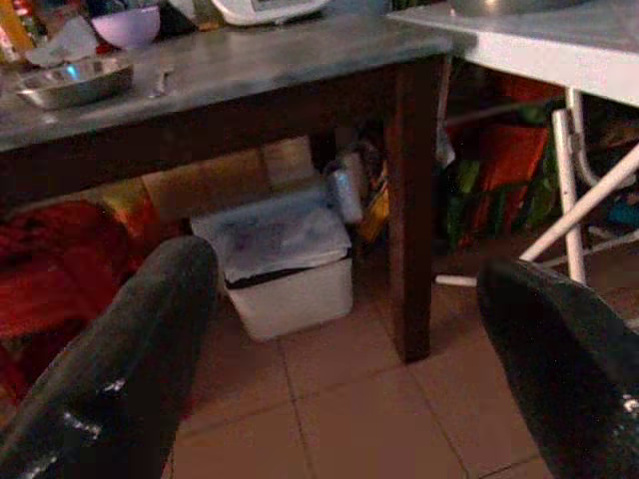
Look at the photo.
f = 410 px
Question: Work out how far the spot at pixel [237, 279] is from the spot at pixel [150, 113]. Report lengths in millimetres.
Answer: Around 524 millimetres

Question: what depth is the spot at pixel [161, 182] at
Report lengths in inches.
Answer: Around 40.1 inches

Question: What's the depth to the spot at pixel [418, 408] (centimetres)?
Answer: Around 88.3 centimetres

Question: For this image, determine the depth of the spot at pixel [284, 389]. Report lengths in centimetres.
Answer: Around 96.5 centimetres

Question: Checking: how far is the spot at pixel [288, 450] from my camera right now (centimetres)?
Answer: Around 85.4 centimetres

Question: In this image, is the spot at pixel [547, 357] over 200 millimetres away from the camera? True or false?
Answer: False

